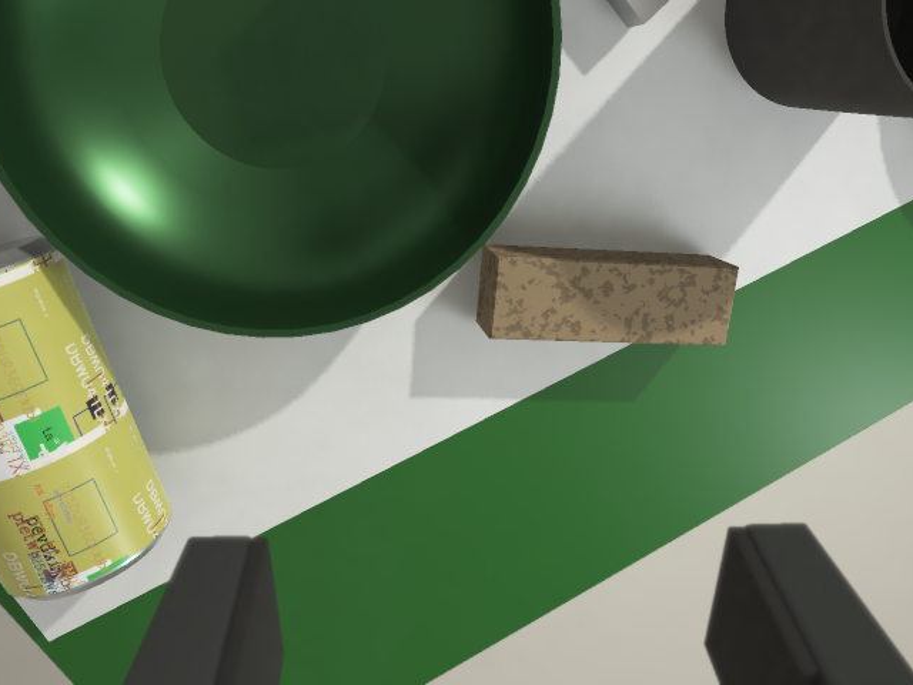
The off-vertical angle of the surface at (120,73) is 66 deg.
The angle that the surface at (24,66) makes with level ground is 48 deg.
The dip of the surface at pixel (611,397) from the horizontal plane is 0 deg.
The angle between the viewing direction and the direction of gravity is 20 deg.
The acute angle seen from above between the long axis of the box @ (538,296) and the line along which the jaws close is 5 deg.
